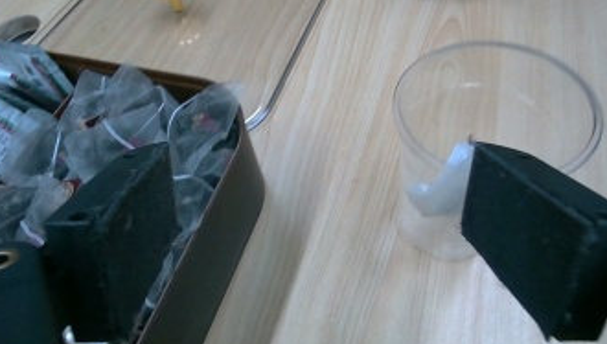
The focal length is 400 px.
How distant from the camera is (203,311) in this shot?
190 millimetres

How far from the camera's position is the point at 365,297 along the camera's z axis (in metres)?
0.208

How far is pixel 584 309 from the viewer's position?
72mm

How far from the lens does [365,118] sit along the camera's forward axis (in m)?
0.273

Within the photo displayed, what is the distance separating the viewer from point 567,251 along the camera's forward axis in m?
0.072

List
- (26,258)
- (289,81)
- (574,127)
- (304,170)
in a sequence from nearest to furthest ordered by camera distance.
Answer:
(26,258) < (574,127) < (304,170) < (289,81)

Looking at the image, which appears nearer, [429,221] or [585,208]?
[585,208]

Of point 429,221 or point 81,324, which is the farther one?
point 429,221

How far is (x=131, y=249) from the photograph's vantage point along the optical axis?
7.8 centimetres

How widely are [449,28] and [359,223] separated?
18.2 centimetres

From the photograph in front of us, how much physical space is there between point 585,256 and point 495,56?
123mm

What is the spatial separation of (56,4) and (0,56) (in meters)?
0.190

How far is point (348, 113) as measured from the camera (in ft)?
0.909

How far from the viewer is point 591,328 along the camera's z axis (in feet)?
0.240

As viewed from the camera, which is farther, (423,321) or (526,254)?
(423,321)

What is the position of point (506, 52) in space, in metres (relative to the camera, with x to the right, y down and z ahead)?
(0.083, -0.049, 0.166)

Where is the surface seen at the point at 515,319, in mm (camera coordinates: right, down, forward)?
(103, 72, 195)

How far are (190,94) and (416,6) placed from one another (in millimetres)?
212

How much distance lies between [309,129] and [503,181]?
0.191 m

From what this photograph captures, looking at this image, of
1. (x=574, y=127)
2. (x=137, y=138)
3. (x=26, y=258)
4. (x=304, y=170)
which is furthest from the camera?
(x=304, y=170)

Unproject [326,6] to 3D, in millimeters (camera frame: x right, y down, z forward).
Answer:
(19, -142, 345)

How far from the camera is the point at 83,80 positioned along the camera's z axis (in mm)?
233

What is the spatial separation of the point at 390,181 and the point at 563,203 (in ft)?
0.561
